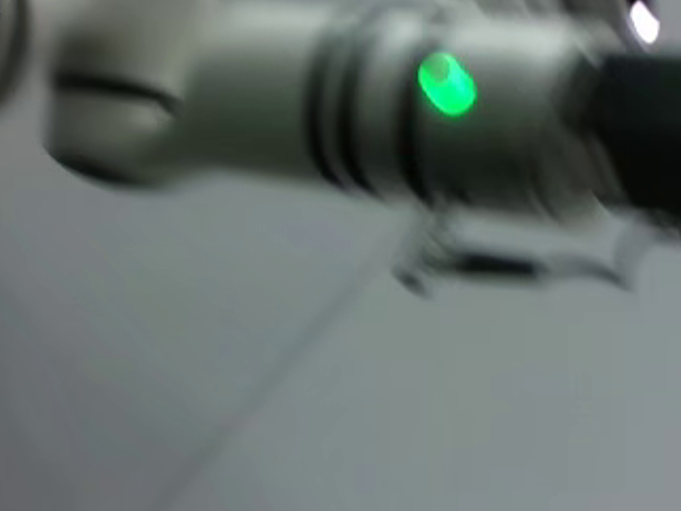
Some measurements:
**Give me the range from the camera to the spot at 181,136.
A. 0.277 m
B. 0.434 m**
B.

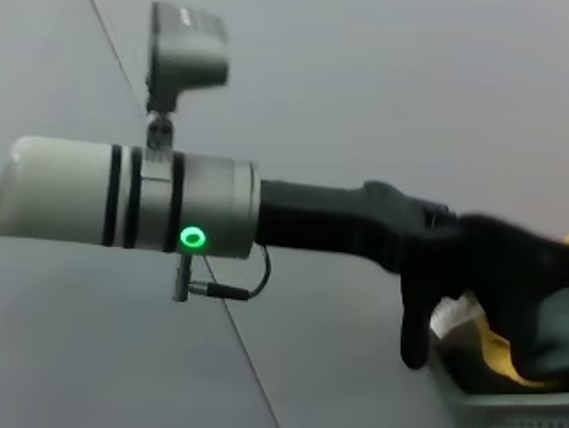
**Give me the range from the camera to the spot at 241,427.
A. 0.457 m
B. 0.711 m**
B.

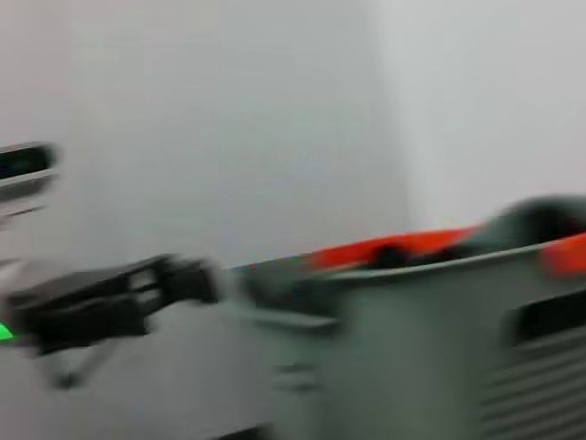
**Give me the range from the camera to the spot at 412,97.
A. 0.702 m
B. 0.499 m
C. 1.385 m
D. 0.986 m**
D.

